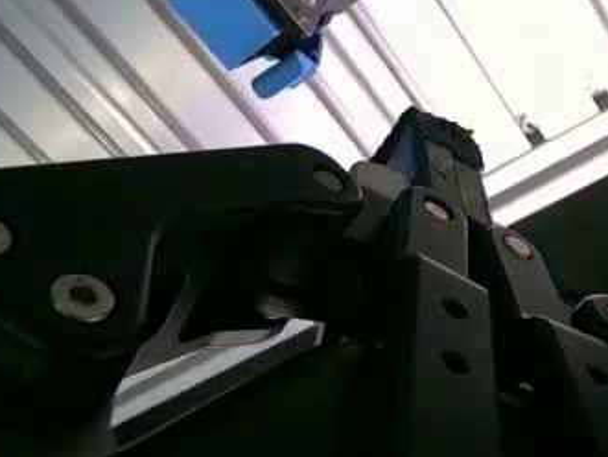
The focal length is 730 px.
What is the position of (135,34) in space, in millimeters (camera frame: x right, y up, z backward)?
(-86, 100, -382)

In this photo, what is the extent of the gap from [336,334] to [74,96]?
0.337 m

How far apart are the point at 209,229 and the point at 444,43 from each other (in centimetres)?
29.2

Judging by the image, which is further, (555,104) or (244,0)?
(555,104)

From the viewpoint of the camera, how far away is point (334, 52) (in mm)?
372

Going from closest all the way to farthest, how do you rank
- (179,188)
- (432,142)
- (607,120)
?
(179,188)
(432,142)
(607,120)

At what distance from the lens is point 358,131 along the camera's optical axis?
396mm

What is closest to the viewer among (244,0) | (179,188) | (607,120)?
(179,188)

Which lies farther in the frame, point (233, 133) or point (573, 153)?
point (233, 133)

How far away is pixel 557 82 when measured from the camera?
0.363 metres

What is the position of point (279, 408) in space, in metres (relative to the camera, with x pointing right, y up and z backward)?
(-0.002, -0.019, -0.078)

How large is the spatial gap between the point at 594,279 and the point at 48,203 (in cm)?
144.9

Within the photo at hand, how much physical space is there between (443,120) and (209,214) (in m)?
0.081

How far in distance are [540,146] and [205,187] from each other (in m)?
0.321

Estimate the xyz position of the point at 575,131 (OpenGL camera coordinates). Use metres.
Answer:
(0.145, 0.052, -0.376)

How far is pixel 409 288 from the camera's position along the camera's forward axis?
3.63 inches

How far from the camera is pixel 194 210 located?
9.4 centimetres

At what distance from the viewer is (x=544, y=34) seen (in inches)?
13.76

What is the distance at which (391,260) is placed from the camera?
0.104 m

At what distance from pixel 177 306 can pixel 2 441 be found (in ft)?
0.100

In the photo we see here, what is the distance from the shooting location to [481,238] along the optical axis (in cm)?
12.5

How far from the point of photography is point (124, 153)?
0.425 m
